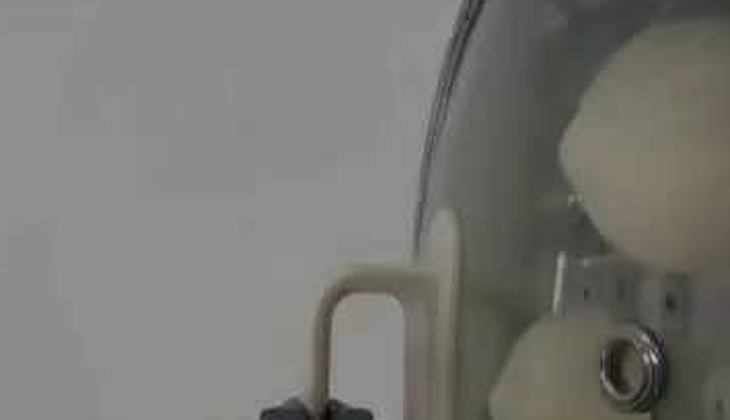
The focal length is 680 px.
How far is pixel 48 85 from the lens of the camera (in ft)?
1.671

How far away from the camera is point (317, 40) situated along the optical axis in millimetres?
562

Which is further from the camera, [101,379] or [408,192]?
[408,192]

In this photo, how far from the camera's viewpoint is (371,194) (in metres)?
0.550

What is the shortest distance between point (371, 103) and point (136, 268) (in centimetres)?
22.9

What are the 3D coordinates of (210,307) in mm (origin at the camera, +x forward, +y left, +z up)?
(508, 120, -75)

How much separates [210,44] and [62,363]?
0.275 m

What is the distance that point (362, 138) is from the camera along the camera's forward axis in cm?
55.6

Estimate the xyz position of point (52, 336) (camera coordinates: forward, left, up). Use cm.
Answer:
(48.0, 23.6, -9.5)

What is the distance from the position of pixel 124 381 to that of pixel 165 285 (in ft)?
0.260

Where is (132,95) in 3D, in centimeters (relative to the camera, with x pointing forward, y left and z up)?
(52.2, 18.5, 9.0)

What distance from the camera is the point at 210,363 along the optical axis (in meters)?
0.501

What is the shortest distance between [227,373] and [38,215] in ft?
0.623

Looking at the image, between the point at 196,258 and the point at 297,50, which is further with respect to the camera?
the point at 297,50

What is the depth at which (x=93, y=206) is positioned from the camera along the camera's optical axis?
502mm

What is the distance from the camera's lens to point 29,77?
0.507 metres

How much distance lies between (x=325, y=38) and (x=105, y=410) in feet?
1.121

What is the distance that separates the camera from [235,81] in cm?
54.1

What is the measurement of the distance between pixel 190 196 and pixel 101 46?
14.0 centimetres

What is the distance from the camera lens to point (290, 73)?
1.812ft
